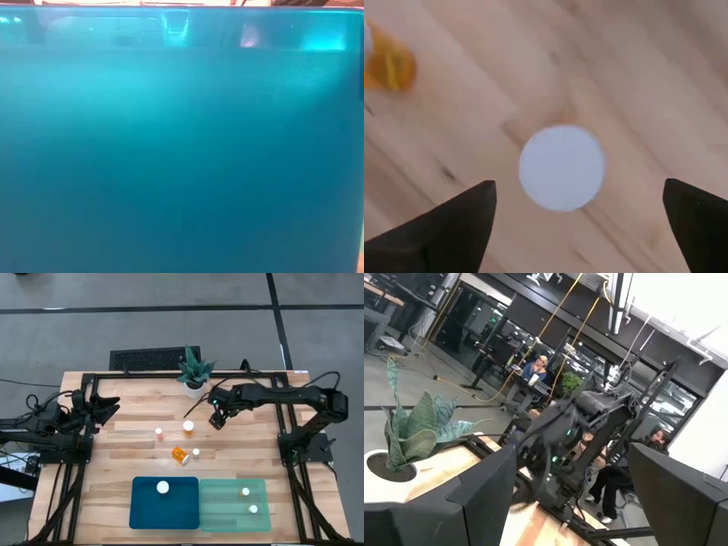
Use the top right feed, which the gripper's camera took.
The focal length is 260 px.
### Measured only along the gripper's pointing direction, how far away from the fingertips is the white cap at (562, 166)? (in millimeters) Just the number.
30

